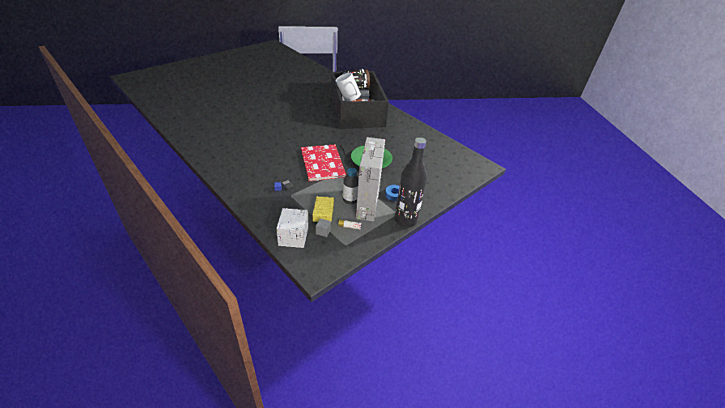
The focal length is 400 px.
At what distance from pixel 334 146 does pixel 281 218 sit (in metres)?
0.495

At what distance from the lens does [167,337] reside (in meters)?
1.931

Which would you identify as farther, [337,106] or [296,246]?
[337,106]

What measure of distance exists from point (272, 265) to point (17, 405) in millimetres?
1223

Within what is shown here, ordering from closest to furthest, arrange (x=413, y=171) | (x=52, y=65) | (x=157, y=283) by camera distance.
(x=413, y=171) < (x=52, y=65) < (x=157, y=283)

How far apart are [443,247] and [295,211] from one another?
150.4cm

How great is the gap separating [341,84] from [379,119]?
221 millimetres

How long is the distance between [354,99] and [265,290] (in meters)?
1.138

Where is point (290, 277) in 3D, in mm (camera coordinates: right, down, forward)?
(-200, 204, 1109)

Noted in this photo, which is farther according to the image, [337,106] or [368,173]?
[337,106]

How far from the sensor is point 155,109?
1707 mm

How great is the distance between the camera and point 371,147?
3.976ft

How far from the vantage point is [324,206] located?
4.142ft

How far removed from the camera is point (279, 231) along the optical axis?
113.6cm

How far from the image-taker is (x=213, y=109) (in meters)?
1.737

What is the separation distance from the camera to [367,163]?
1148 mm

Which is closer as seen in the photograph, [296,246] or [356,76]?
[296,246]

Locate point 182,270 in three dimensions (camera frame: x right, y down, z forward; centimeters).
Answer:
(-52.0, 19.3, 114.8)

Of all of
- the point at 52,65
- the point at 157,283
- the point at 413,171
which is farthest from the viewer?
the point at 157,283

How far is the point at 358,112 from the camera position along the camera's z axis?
5.409ft

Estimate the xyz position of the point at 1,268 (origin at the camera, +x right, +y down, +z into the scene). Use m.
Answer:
(-1.968, 0.350, 2.165)

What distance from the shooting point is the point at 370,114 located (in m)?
1.665

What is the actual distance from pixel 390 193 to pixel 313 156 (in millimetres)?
344
